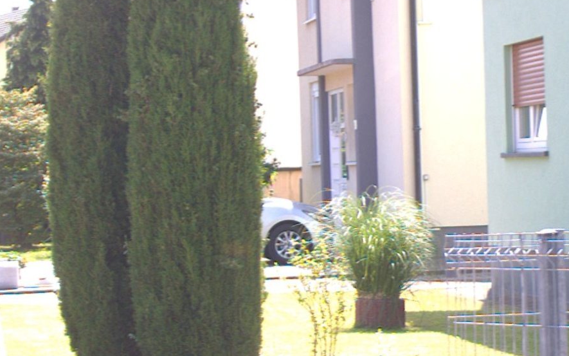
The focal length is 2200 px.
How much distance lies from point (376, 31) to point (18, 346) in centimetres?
1691

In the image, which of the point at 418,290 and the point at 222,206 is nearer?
the point at 222,206

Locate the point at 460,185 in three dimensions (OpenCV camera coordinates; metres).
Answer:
(2.67, 0.10, 33.35)

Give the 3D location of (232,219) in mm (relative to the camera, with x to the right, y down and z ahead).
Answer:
(-290, 232, 12314)

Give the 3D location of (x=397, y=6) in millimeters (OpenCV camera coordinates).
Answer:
(1809, -2709, 35199)

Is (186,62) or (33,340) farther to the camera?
(33,340)

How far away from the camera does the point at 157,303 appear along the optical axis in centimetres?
1263

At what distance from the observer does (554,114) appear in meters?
24.7

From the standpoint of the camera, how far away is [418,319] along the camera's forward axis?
20.5 meters

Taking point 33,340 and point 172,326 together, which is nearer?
point 172,326

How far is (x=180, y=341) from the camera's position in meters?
12.4

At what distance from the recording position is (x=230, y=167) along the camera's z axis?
1230 centimetres

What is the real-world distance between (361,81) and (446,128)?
4.92m

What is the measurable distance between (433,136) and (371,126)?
3.73m

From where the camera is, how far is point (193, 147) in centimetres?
1230

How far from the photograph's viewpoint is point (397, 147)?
116ft

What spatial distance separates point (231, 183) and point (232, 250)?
37 centimetres

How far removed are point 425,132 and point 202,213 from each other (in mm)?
21263

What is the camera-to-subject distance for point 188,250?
40.5 ft

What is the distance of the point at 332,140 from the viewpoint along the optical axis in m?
43.0

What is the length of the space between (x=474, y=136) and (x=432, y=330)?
12980mm
